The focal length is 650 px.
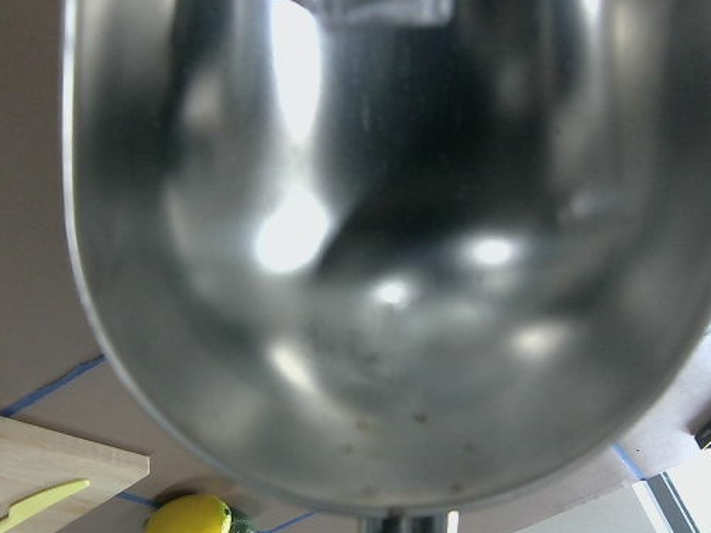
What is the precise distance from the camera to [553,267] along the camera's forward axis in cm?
13.1

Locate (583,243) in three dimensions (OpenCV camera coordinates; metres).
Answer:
(0.046, -0.005, 0.132)

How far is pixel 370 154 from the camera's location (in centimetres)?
13.3

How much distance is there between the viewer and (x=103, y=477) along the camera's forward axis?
21.49 inches

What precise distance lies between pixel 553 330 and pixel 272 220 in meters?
0.059

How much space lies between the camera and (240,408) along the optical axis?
119mm

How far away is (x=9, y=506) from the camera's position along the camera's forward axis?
0.551 meters

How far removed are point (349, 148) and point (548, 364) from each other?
0.189ft

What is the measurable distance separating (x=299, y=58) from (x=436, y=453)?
0.267 feet

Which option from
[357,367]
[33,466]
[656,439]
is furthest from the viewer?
[656,439]

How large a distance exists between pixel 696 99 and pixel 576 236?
3.7cm

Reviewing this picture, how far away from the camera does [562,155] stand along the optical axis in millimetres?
134

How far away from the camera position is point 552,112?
0.134 metres

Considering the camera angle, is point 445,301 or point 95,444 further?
point 95,444

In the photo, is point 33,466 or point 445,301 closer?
point 445,301

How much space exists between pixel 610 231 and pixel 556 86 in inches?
1.24

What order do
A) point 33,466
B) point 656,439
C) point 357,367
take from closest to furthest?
point 357,367, point 33,466, point 656,439

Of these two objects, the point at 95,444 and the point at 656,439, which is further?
the point at 656,439

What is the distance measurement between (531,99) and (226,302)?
0.074 metres

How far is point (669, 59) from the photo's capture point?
13.2 centimetres

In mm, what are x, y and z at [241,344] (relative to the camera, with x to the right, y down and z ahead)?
(-21, 15, 123)

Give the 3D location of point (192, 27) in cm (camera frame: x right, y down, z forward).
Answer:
(-3.3, -4.8, 12.9)

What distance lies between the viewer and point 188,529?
617mm
